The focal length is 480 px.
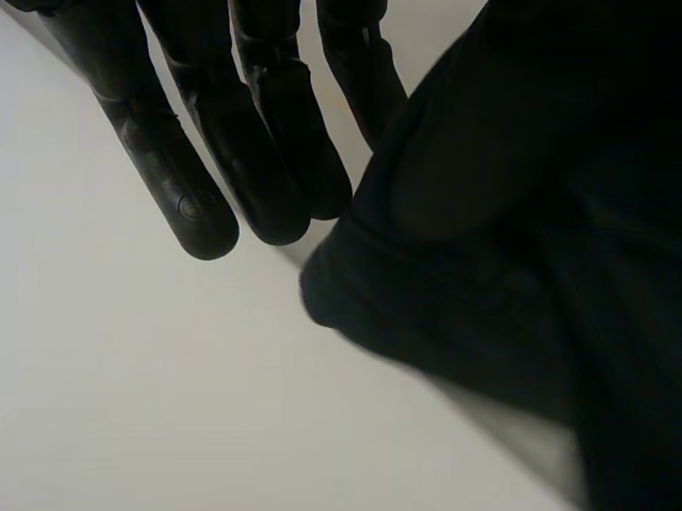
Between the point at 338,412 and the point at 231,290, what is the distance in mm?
203

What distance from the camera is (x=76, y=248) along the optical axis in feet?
1.951

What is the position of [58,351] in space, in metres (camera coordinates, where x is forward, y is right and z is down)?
(0.593, -0.352, 0.120)

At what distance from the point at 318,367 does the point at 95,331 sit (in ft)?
0.929

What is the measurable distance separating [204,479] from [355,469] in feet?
0.620

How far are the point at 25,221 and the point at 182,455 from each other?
1.154 feet

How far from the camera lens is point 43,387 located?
1.942ft

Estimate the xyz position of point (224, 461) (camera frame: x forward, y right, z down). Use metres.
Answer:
(0.601, -0.146, 0.257)

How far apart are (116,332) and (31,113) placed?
29.4 centimetres

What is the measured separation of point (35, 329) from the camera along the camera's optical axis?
592 mm

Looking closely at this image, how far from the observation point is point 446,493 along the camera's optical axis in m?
0.608

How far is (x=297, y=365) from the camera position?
0.606m

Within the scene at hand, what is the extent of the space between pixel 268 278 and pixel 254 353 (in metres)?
0.095

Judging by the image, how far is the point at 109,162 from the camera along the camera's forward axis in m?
0.595

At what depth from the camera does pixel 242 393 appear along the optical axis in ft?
1.981

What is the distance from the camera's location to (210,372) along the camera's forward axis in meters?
0.602

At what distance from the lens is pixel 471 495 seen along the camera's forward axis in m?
0.607

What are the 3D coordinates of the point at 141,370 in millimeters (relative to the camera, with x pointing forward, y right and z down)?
(599, -249, 144)
